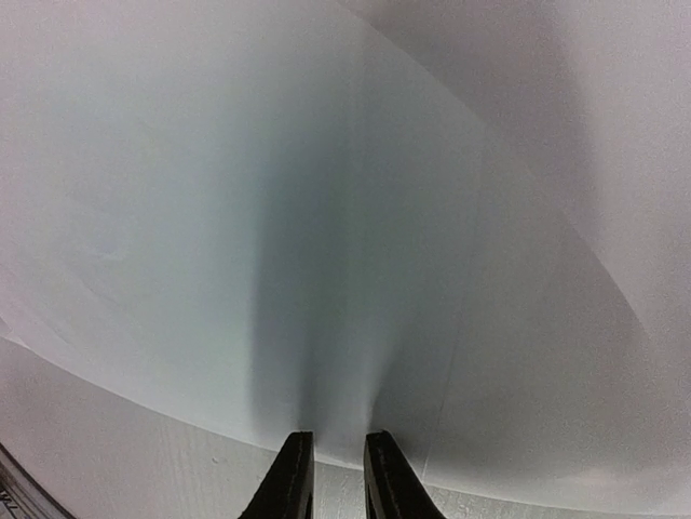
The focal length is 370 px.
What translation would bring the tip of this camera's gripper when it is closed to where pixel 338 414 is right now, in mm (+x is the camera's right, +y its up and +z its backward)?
(-2, 8, -4)

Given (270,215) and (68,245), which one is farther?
(68,245)

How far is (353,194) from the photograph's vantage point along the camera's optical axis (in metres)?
0.086

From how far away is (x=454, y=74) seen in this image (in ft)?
0.244

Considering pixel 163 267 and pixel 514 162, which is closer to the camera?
pixel 514 162

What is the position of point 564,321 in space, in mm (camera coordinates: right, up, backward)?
(53, -14, -75)

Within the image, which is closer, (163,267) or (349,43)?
(349,43)

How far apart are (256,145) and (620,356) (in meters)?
0.107

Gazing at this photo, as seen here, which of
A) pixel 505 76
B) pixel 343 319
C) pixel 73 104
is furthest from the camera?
pixel 73 104

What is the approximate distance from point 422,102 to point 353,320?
5.5cm

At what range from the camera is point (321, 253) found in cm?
9.1

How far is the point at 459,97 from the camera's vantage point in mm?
75

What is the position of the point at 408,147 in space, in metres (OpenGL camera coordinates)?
(0.016, 0.025, -0.081)

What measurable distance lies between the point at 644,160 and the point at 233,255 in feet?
0.353

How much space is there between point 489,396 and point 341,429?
4.2 centimetres

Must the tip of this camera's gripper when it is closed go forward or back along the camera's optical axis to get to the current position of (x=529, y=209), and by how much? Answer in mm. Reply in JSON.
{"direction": "back", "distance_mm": 19}

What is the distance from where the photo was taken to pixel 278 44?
86mm

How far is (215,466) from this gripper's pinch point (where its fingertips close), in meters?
0.059

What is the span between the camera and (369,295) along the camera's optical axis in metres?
0.089

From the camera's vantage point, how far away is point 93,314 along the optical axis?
12.6 centimetres

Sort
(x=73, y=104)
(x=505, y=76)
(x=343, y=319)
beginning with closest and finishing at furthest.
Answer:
1. (x=505, y=76)
2. (x=343, y=319)
3. (x=73, y=104)

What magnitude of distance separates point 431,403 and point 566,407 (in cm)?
3.6

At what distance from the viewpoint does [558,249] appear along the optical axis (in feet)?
0.241

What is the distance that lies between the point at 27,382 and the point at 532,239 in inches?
10.51

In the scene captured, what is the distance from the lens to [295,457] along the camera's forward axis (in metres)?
0.078

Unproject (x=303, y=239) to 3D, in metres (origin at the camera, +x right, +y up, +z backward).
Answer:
(-0.008, 0.005, -0.092)

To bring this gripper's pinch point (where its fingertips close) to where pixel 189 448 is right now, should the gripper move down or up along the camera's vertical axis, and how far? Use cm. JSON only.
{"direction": "down", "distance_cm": 2.0}
